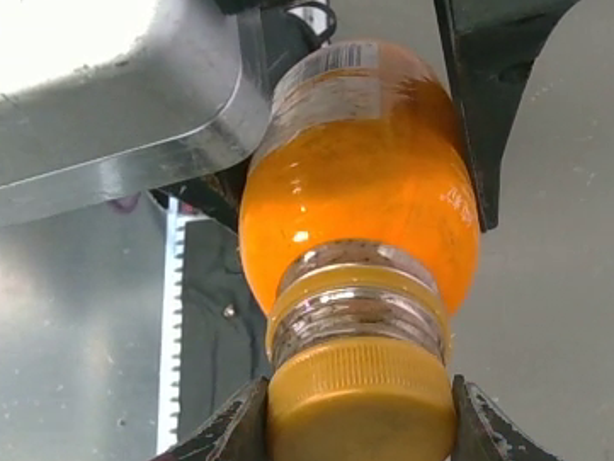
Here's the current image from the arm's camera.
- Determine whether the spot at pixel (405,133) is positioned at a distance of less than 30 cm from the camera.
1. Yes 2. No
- 1
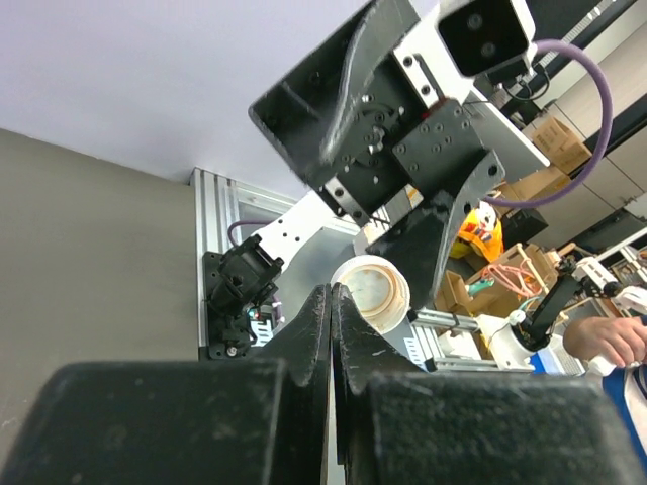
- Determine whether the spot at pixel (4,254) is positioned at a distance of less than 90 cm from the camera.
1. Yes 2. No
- 1
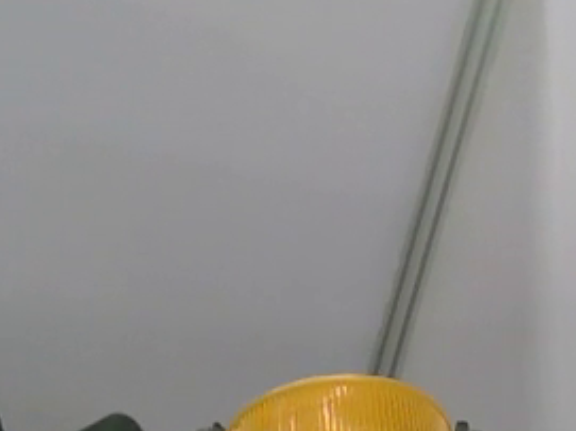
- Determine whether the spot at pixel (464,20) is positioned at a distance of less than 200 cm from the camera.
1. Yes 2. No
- 1
